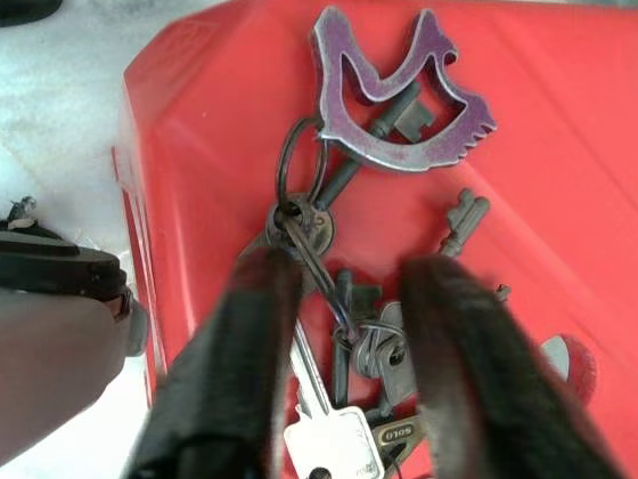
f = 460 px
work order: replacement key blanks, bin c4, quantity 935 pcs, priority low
<question>Distance, point (x=310, y=249) to the purple bird-shaped fob at (x=392, y=108)?</question>
<answer>Approximately 4.0cm.</answer>
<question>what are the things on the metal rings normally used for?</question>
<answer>opening locks</answer>
<question>Who's closer to the camera, the purple bird-shaped fob at (x=392, y=108) or point (x=0, y=390)?</question>
<answer>The purple bird-shaped fob at (x=392, y=108).</answer>
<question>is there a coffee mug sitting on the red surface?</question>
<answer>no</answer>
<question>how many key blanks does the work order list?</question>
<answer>935 pcs</answer>
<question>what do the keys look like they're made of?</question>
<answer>metal</answer>
<question>From the camera, how far is point (x=398, y=75)?</question>
<answer>Approximately 11.1cm.</answer>
<question>Does point (x=563, y=321) fall at a range of less than 5.9cm from the camera?</question>
<answer>Nope.</answer>
